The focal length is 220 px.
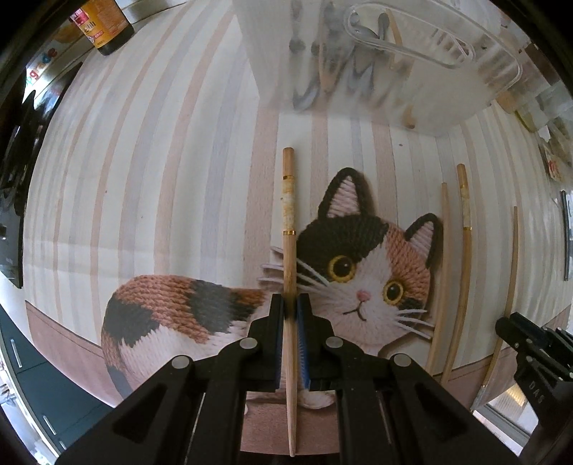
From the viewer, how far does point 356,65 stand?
0.259 ft

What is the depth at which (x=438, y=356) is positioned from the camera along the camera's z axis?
0.405 feet

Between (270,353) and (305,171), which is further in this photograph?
(305,171)

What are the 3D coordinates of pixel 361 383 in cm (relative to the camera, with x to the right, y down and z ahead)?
(2.2, 4.2, 5.2)

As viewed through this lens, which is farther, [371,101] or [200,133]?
[200,133]

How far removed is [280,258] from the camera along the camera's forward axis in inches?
5.07

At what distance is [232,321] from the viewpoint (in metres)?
0.126

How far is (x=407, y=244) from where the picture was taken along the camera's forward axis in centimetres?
12.9

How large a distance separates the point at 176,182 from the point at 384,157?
0.474 ft

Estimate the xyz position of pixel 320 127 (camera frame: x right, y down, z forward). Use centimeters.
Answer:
(2.3, -7.9, 13.3)

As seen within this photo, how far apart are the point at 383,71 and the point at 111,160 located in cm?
21.1

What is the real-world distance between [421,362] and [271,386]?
132 mm

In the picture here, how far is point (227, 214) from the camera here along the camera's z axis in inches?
5.14

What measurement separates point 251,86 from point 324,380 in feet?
0.613

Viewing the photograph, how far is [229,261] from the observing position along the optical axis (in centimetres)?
12.9

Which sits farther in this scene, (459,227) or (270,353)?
(459,227)

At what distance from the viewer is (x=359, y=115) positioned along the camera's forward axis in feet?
0.434

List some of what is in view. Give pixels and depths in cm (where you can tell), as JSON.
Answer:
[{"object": "dark sauce bottle", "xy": [103, 25]}, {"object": "wooden chopstick", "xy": [288, 222], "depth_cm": 12.9}, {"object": "clear plastic organizer", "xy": [375, 54]}, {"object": "striped mat", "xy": [161, 178], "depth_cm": 13.2}]
